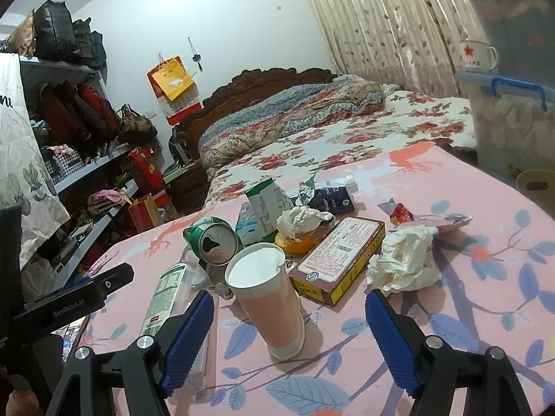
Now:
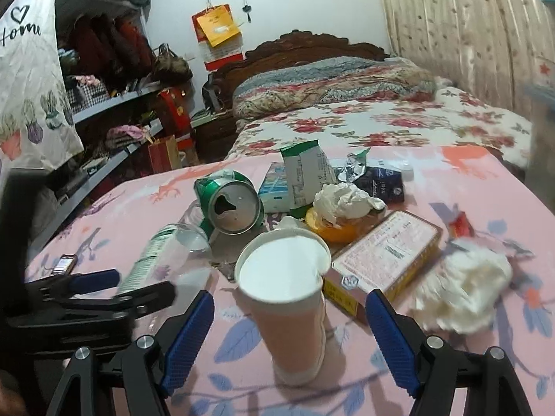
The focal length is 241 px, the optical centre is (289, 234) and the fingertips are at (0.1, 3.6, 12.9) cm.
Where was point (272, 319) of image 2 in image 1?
[251, 302]
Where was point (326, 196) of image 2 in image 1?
[284, 219]
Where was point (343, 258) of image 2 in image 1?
[305, 262]
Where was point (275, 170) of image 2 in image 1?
[246, 209]
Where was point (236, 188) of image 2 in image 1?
[217, 229]
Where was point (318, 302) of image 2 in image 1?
[280, 282]
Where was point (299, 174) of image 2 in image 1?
[263, 208]
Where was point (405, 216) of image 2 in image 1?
[351, 220]
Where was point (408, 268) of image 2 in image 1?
[356, 257]
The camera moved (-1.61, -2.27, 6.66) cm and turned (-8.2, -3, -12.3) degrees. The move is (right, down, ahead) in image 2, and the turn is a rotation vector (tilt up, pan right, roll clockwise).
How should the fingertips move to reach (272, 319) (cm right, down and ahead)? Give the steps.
In image 1: (251, 302)
Lens distortion: small
Corrected for the turn = (251, 302) rotated by (8.2, 3, 12.3) degrees = (255, 258)
Disparity in y = 258 - 319 = -61 px
Pixels from centre = 258 - 234 = 24 px
Depth = (focal length * move down - pixels from centre * move ahead) / disparity = (241 * (-2.27) - 24 * 6.66) / (-61) = (-547.07 - 159.84) / (-61) = -706.91 / (-61) = 11.6 cm
Right of the camera: about -0.9 cm
Down from the camera: about 4.3 cm
Offset = (right, down, depth) - fingertips = (-0.9, 4.3, 11.6) - (0.1, 3.6, 12.9) = (-1.0, 0.7, -1.3) cm
Between the fingers? yes
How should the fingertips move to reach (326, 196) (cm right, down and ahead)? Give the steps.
In image 1: (284, 219)
Lens distortion: small
Corrected for the turn = (284, 219) rotated by (8.2, 3, 12.3) degrees = (304, 185)
Disparity in x = 304 - 326 = -22 px
Pixels from centre = 304 - 289 = 15 px
Depth = (focal length * move right - pixels from centre * move ahead) / disparity = (241 * (-1.61) - 15 * 6.66) / (-22) = (-388.01 - 99.9) / (-22) = -487.91 / (-22) = 22.2 cm
Right of the camera = (x - centre x) * depth / focal length = (326 - 289) * 22.2 / 241 = 3.4 cm
Down from the camera = (y - centre y) * depth / focal length = (196 - 234) * 22.2 / 241 = -3.5 cm
Offset = (right, down, depth) - fingertips = (3.4, -3.5, 22.2) - (0.1, 3.6, 12.9) = (3.3, -7.1, 9.3) cm
Between the fingers? no
